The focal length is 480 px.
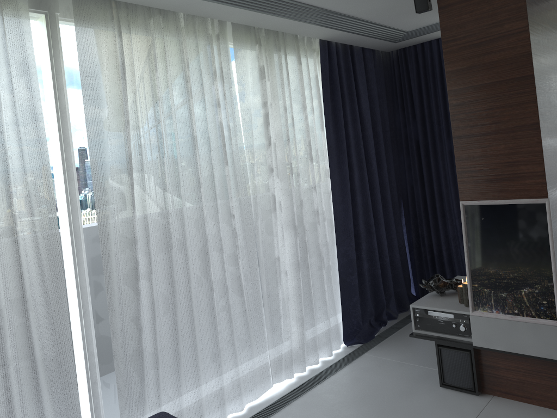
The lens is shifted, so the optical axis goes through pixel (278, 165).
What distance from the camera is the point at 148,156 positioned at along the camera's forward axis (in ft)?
9.17

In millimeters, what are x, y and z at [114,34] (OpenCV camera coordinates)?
(-893, -716, 2618)

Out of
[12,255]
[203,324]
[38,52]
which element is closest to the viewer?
[12,255]

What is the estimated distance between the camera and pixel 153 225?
9.14 ft

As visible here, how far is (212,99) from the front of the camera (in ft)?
10.3

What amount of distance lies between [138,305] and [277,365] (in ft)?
4.17

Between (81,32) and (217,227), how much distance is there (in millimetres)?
1380

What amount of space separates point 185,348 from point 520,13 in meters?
2.72

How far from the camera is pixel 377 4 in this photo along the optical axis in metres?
3.23

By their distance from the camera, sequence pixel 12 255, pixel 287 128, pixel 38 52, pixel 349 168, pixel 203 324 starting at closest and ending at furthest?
pixel 12 255, pixel 38 52, pixel 203 324, pixel 287 128, pixel 349 168

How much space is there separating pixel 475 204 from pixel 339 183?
1344 millimetres

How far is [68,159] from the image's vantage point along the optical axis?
8.36ft

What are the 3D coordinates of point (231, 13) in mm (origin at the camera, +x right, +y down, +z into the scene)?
(-298, -974, 3076)

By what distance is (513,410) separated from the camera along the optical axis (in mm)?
2771

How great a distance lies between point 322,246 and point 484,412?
154 centimetres

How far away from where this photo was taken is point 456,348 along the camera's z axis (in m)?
3.06

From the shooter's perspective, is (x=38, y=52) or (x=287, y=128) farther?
(x=287, y=128)

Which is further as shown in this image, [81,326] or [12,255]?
[81,326]

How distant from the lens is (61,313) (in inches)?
93.8

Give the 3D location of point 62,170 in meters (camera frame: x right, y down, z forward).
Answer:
(-1.14, 0.02, 2.53)

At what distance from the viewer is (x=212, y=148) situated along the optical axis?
3145 mm

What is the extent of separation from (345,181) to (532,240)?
1.65 m

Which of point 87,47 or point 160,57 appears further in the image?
point 160,57
